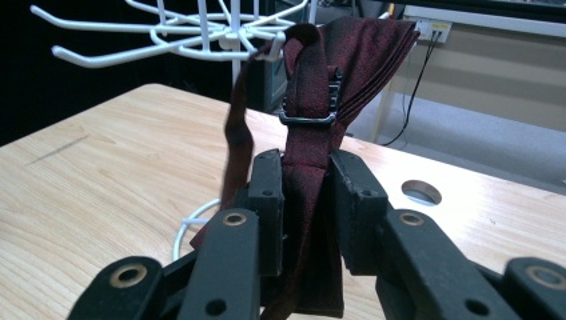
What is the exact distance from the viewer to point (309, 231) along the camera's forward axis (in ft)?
0.291

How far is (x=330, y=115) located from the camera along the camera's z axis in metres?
0.097

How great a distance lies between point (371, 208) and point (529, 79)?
156.6 centimetres

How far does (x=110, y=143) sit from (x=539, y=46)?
1519 mm

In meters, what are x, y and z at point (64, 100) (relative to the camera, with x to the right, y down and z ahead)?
(-0.684, -0.186, 0.904)

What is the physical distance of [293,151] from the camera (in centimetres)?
9.8

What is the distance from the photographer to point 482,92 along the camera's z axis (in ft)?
4.265

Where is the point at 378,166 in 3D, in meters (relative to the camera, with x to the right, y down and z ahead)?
(0.136, 0.009, 0.411)

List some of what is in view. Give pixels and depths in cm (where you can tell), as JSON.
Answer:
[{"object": "bow tie", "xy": [314, 86]}, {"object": "black buckle", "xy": [307, 119], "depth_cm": 9.7}]

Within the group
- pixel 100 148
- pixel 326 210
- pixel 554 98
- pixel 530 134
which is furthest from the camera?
pixel 530 134

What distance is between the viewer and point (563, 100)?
120.8 cm

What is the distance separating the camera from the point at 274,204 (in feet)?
0.238

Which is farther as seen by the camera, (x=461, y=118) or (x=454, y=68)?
(x=461, y=118)

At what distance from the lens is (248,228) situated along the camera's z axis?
0.065m

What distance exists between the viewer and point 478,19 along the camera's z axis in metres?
1.075

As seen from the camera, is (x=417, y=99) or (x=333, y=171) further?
(x=417, y=99)

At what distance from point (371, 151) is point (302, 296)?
0.377m

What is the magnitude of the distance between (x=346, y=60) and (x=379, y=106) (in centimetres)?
153.6
